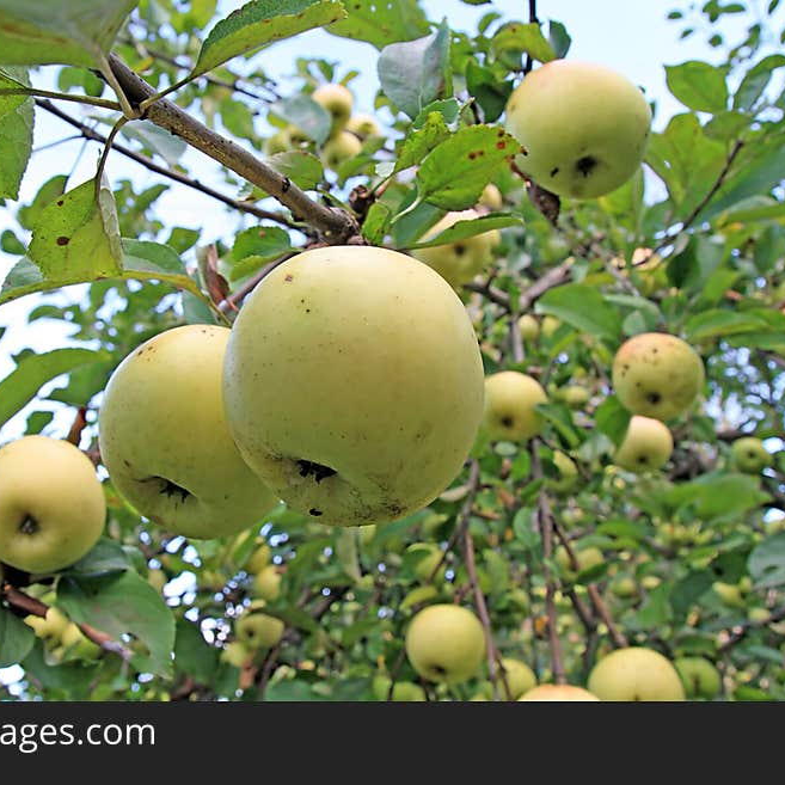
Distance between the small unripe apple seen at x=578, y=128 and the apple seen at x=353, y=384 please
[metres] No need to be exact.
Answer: 0.24 m
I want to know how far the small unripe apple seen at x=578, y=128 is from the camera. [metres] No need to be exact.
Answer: 0.47 m
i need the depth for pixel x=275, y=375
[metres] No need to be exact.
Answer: 0.29 m
